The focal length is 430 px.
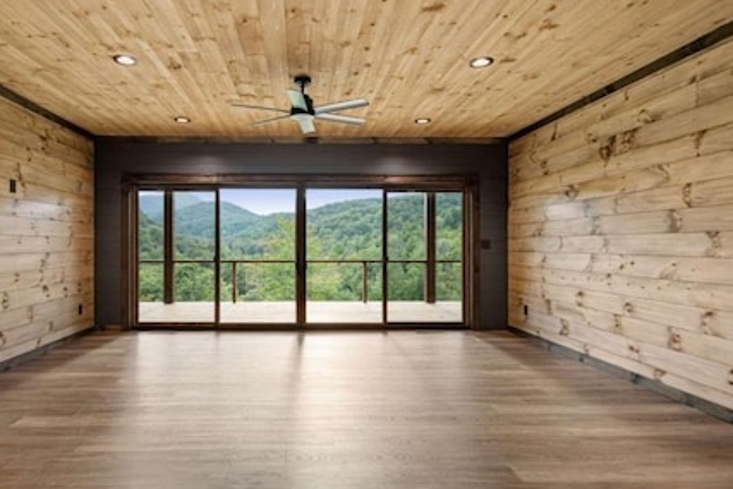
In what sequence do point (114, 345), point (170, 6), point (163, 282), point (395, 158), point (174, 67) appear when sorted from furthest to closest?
point (163, 282) > point (395, 158) > point (114, 345) > point (174, 67) > point (170, 6)

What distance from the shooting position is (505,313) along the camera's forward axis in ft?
20.5

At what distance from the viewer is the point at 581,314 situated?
4.73 m

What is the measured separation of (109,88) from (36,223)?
1.72 metres

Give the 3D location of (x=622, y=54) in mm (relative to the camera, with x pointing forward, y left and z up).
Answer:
(3533, -1869, 1437)

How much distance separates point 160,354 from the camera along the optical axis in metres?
4.32

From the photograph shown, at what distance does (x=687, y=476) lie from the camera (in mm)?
2496

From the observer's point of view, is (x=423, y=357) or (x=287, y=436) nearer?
(x=287, y=436)

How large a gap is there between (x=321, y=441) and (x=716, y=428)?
2570 millimetres

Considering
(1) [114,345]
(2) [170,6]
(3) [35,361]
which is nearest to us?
(2) [170,6]

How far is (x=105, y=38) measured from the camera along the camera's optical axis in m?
2.70

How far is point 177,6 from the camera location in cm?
239

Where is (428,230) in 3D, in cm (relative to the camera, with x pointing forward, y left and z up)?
(862, -111, 28)

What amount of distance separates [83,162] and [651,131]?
6.00 metres

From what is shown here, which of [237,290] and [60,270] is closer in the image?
[60,270]

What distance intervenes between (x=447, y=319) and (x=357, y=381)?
3.40m

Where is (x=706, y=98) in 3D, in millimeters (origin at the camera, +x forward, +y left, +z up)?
(3382, -2323, 1026)

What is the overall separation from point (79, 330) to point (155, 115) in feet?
9.37

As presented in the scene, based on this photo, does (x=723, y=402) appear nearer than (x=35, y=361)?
Yes

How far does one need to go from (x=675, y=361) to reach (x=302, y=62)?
365 centimetres

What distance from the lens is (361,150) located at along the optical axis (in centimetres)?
589

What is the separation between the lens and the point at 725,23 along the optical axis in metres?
3.13

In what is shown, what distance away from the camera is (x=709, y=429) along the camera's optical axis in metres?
3.12
